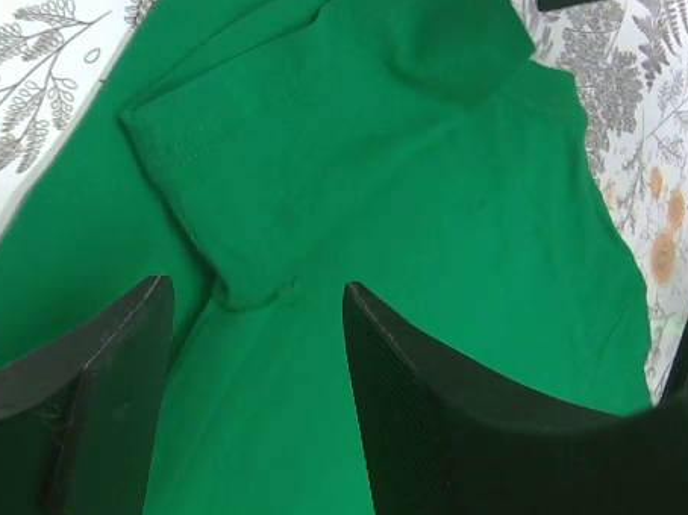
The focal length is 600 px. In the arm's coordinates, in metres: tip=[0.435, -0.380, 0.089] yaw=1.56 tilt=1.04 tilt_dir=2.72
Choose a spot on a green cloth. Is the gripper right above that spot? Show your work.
Green cloth: pixel (325, 115)
Going straight down, the gripper lands at: (147, 278)
Offset right in the image ≈ 0.068 m
Offset up in the image ≈ 0.062 m
Image right, in the arm's axes = (cos(yaw), sin(yaw)) = (cos(1.56), sin(1.56)) = (0.011, 1.000)
Image up, in the arm's axes = (-sin(yaw), cos(yaw)) = (-1.000, 0.011)
Move = offset right * image right + offset up * image up = 0.068 * (0.011, 1.000) + 0.062 * (-1.000, 0.011) = (-0.061, 0.069) m
Goal = tip + move = (0.435, -0.380) + (-0.061, 0.069) = (0.374, -0.311) m
Length of the move = sqrt((-0.061)^2 + 0.069^2) = 0.092 m
Lined up (within 0.02 m)? 0.092 >= 0.02, so no
